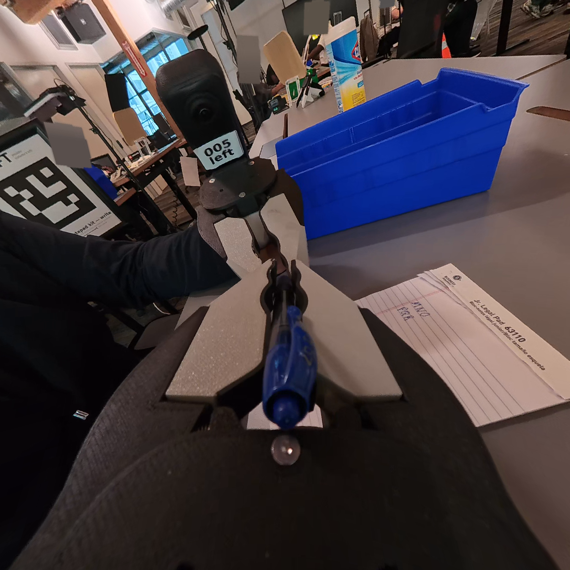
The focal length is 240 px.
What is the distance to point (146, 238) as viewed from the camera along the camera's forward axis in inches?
83.98

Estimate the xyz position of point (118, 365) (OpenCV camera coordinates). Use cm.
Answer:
(-27.7, 13.4, 39.6)

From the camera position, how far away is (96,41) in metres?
4.28

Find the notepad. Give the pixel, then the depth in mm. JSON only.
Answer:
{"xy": [462, 339], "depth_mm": 183}

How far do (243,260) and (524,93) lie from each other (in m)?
0.61

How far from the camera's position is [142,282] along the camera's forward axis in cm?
39.6

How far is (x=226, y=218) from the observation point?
0.20 metres

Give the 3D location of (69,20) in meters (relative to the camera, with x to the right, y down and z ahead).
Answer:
(-3.482, -4.290, 3.872)

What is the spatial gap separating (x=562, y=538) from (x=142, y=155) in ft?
9.32

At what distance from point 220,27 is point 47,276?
6650mm

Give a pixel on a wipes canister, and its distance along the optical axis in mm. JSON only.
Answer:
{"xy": [347, 68], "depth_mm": 669}

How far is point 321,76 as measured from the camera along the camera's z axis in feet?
8.42

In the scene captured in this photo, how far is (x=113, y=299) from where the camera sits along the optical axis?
40.5 centimetres

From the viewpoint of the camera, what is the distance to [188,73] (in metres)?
0.15

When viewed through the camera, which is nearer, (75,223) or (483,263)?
(483,263)

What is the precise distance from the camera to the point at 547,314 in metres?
0.17

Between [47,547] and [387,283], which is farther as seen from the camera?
[387,283]

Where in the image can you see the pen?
[290,354]

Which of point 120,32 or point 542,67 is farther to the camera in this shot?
point 120,32

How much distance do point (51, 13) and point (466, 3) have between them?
19.518 feet
